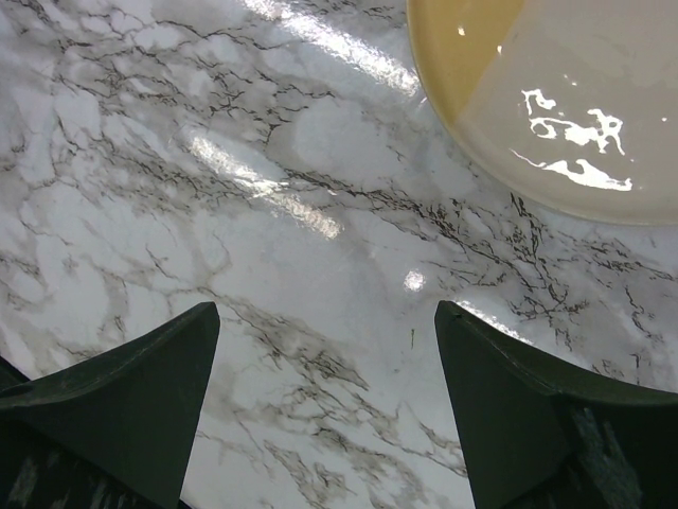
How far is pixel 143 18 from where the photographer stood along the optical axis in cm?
25.5

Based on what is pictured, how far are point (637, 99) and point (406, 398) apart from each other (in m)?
0.203

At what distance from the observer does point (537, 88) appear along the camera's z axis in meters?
0.197

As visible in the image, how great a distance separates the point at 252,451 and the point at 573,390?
30.0 centimetres

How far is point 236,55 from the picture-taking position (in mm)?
243

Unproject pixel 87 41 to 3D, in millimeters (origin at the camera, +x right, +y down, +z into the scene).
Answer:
(-169, -142, 272)

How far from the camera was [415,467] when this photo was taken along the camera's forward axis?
0.909ft

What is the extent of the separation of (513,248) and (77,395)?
0.676 ft

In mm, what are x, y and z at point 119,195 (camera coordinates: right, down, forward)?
(-160, -44, 296)

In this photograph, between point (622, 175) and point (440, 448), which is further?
point (440, 448)

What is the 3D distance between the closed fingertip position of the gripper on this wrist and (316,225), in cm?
11.3

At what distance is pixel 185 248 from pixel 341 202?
12.0cm

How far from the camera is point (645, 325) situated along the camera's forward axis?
0.212 meters

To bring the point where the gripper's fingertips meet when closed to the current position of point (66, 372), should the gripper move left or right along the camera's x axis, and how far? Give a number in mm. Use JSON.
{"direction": "left", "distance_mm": 54}

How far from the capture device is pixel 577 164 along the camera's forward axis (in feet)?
0.651

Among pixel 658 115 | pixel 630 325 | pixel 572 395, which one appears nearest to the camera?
pixel 572 395

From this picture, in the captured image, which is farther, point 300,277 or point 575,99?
point 300,277

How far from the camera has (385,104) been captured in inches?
8.82

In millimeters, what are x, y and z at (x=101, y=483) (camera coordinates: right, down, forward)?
(-47, 44, 79)

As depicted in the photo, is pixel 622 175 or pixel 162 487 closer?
pixel 162 487

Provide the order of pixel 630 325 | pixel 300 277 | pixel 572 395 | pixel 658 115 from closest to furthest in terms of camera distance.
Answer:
pixel 572 395
pixel 658 115
pixel 630 325
pixel 300 277

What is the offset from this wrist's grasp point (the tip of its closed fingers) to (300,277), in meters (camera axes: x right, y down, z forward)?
(-0.021, -0.006, 0.118)

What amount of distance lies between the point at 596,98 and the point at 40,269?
16.05 inches

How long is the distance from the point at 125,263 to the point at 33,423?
0.901 feet

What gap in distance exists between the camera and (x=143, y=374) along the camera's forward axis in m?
0.096

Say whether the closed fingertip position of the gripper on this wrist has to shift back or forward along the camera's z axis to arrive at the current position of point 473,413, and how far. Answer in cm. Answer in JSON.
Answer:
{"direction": "back", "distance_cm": 3.8}

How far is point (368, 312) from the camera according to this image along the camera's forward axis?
25.9 centimetres
